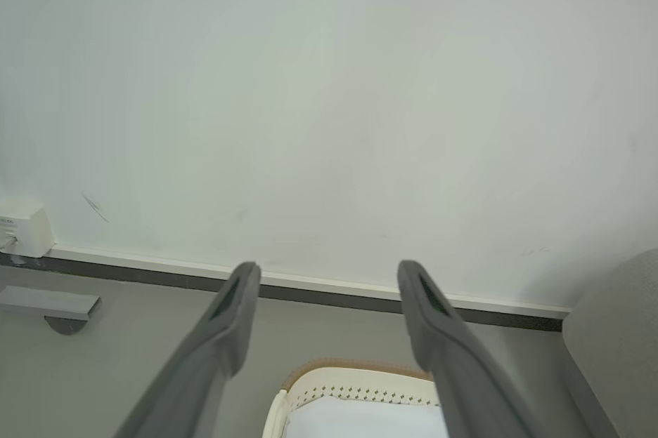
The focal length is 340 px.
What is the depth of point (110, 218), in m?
0.652
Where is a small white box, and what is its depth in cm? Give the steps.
Location: (17, 227)
Opposite edges: (9, 198), (29, 257)
Size in pixels = sqrt((29 - 9)**2 + (257 - 198)**2) = 62 px
Real size ~ 11.5 cm
Distance = focal length * real size / size in pixels = 340 * 11.5 / 62 = 63.1 cm
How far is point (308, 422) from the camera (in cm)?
47.0
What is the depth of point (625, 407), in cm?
47.8
